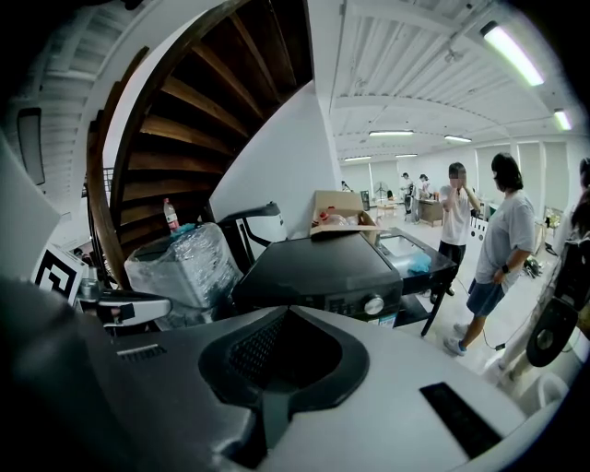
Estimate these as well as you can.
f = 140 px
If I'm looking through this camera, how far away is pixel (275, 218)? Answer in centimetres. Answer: 136.0 cm
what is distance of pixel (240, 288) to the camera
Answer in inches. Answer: 19.6 in
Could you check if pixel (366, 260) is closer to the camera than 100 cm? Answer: Yes
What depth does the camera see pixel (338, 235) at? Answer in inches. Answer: 32.1 in
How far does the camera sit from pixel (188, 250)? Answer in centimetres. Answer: 59.6 cm
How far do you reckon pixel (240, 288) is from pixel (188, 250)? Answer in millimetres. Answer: 355 mm
